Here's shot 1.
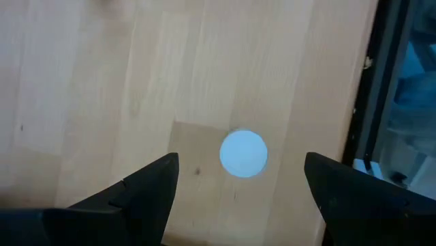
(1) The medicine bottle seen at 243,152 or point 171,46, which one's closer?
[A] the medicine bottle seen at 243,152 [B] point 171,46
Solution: A
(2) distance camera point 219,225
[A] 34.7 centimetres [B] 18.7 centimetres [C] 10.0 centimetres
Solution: B
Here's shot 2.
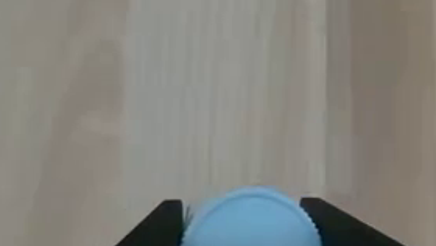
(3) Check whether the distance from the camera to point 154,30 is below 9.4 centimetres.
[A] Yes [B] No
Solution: B
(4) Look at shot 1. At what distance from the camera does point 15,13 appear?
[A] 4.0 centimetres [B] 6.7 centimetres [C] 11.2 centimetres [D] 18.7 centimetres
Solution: D
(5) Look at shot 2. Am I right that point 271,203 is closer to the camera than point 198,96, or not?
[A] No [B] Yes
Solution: B
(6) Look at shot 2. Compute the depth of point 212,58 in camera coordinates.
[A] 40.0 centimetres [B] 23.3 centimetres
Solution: B
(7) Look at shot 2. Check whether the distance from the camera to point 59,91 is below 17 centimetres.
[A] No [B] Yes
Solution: A
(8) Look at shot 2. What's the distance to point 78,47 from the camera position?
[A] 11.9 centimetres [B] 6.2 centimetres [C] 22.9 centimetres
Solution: C
